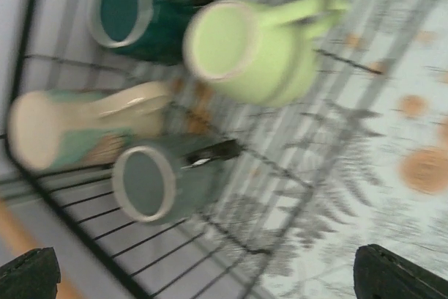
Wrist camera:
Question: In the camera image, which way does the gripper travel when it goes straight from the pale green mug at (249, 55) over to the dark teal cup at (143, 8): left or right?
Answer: left

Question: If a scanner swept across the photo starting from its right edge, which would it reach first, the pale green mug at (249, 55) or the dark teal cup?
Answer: the pale green mug

